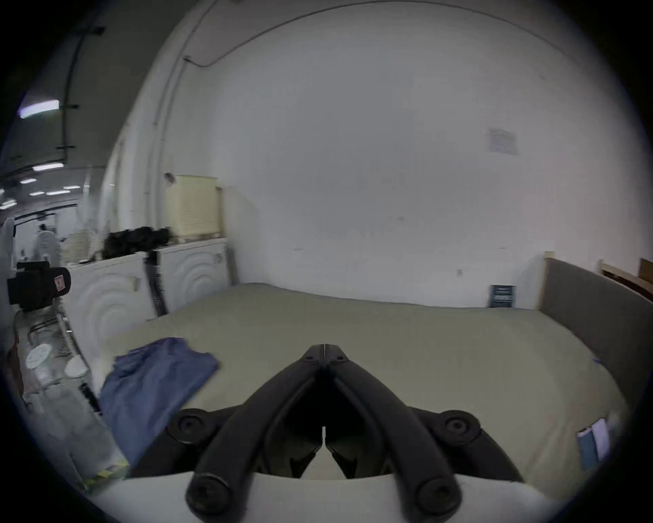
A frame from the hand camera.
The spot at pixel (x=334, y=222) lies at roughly 114.6 cm from the camera.
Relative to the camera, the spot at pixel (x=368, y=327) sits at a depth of 77.9 cm.
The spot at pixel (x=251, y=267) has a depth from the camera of 148.9 cm.
